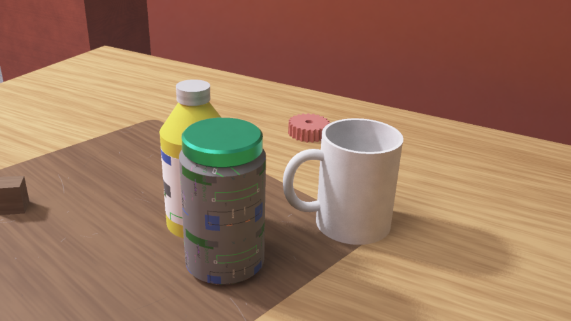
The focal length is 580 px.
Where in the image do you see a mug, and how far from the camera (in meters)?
[352,180], 0.527 meters

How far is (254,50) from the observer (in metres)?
1.098

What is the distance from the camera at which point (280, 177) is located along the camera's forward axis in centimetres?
66.8

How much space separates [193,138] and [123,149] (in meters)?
0.291

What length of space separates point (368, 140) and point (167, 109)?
1.153 ft

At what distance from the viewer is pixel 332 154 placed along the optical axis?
52.8cm

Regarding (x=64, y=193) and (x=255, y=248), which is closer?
(x=255, y=248)

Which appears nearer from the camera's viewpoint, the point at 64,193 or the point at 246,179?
the point at 246,179

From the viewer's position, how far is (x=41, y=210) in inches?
23.31

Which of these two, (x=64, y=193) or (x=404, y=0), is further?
(x=404, y=0)

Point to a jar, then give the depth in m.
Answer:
[223, 199], 0.453 m

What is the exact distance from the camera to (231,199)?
17.88 inches

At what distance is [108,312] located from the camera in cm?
46.7

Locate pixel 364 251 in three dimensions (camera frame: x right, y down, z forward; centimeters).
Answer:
(7.5, 8.6, 54.9)

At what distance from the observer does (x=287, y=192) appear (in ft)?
1.813

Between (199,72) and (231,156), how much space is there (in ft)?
1.811

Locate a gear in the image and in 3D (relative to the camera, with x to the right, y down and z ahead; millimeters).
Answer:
(307, 127), at (28, -42, 748)

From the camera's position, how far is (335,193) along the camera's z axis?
54.2cm

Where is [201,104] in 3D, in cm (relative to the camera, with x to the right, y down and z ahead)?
(-7.3, -4.9, 51.2)

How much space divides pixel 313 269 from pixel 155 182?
223 millimetres
